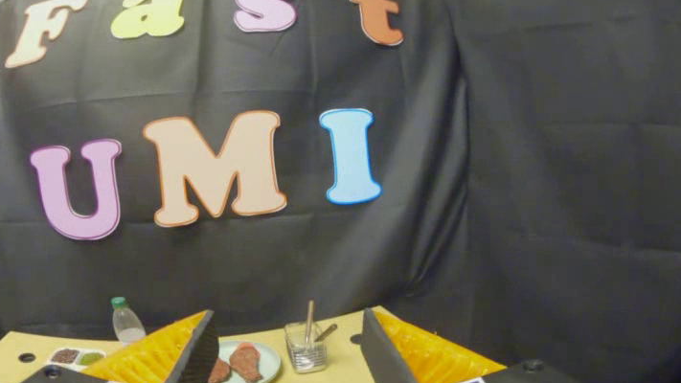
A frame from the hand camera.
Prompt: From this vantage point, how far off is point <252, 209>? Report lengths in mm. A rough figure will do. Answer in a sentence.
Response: It's roughly 819 mm from the lens.

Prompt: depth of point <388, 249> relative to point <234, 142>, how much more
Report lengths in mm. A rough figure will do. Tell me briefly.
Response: 134 mm.

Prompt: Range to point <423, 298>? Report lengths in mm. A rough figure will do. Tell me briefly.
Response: Approximately 1001 mm.

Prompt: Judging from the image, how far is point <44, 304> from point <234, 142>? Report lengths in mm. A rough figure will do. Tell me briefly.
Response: 845 mm

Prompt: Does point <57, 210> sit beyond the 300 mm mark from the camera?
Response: Yes.

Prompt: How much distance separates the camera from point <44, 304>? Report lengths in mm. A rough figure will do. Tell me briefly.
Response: Estimated at 566 mm.

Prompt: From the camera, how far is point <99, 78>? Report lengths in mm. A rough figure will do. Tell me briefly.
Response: Looks like 633 mm.

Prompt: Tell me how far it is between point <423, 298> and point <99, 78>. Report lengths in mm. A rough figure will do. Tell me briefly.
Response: Straight line: 1293 mm.

